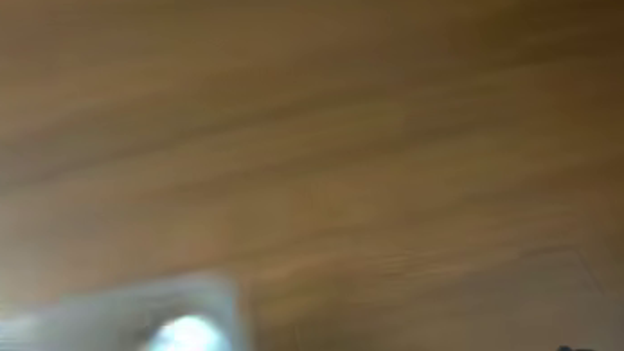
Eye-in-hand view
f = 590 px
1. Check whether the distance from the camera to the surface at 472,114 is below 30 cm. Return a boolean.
false
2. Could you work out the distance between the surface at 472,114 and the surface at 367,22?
The distance is about 11.5 cm.
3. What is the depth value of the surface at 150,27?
Looks like 49.1 cm.
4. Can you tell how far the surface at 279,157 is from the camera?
About 44.2 cm from the camera.
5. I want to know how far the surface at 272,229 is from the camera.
I'd say 42.2 cm.
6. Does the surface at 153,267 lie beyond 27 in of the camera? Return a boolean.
false
